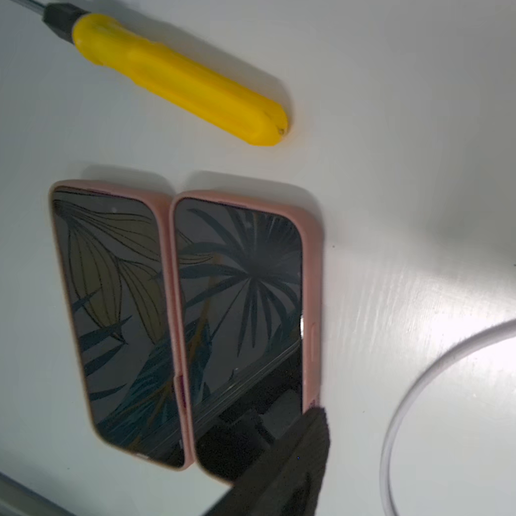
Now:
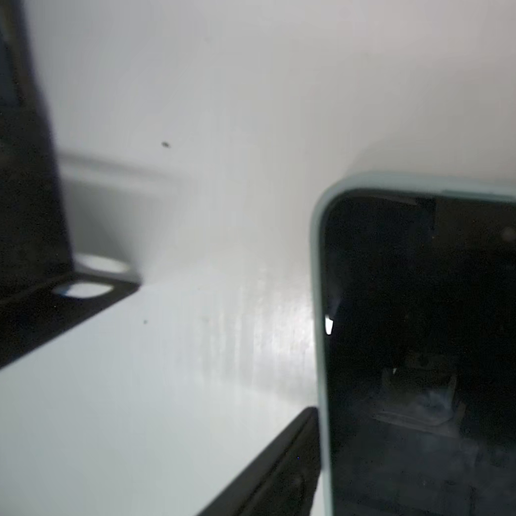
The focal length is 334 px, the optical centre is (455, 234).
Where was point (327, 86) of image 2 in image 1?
out of view
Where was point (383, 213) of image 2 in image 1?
moved
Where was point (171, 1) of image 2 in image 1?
out of view
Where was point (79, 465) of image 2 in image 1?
[428, 126]
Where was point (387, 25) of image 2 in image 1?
out of view
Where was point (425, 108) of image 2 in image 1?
out of view
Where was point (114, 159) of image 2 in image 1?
out of view
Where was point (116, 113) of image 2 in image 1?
out of view
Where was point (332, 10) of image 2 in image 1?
out of view
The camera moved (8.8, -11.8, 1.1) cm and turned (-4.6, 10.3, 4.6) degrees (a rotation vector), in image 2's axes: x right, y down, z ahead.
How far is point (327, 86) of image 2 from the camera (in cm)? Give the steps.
In image 1: out of view, so can't triangulate
Estimated depth ≈ 7.5 cm
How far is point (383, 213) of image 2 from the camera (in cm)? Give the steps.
In image 1: it moved, so can't triangulate
Estimated depth ≈ 7.2 cm
